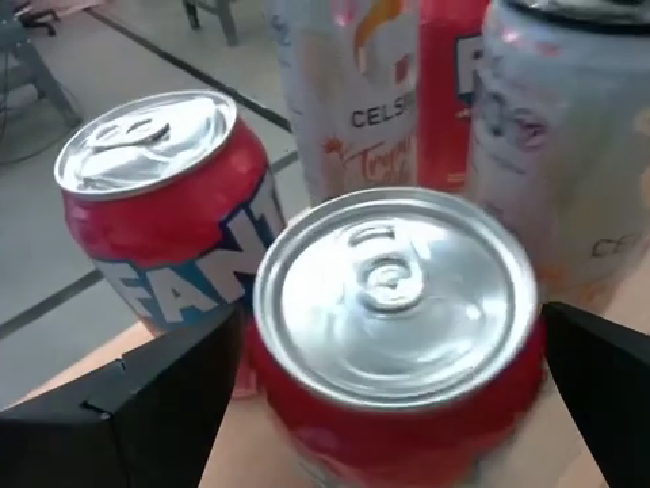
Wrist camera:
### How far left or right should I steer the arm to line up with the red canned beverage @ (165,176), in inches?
left 2.4 inches

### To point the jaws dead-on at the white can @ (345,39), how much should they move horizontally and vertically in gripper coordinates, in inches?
left 0.5 inches and up 2.8 inches

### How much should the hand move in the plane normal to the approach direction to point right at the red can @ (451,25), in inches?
right 1.3 inches and up 3.3 inches

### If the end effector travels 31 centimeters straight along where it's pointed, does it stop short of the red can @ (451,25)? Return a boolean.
false

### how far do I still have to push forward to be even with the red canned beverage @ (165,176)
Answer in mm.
21 millimeters

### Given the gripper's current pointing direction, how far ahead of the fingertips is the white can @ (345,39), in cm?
6.6 centimeters

